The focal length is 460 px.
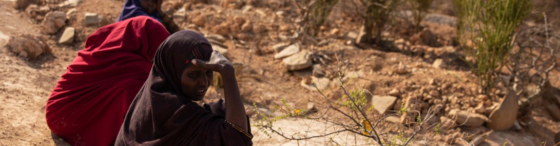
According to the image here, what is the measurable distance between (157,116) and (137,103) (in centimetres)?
28

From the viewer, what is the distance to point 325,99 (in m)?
4.91

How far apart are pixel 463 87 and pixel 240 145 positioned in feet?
11.6

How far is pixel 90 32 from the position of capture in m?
6.07

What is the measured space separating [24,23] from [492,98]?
232 inches

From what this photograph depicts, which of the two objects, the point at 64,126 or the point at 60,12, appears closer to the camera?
the point at 64,126

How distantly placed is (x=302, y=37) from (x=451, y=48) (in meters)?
2.53

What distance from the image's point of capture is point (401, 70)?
537cm

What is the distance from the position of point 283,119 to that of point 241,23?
3.24 meters

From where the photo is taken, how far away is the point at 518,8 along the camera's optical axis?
4.66 meters

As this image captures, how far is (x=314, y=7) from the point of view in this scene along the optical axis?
7.04 m

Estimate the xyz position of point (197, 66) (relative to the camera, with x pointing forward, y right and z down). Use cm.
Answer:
(213, -38, -3)

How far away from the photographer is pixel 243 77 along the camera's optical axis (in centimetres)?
516

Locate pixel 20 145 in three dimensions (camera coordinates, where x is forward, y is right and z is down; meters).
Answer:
(2.93, -1.64, 0.46)

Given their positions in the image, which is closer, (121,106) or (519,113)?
(121,106)

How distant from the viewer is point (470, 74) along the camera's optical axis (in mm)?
5463

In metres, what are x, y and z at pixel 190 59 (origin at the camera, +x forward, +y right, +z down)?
(2.16, -0.42, -0.06)

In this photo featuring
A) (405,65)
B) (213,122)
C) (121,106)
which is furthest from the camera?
(405,65)

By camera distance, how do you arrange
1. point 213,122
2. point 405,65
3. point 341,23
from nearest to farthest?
point 213,122, point 405,65, point 341,23

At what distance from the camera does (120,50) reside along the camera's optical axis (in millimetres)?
3216

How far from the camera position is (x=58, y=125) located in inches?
122

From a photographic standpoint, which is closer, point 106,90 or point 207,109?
point 207,109

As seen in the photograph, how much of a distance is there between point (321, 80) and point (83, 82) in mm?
2921
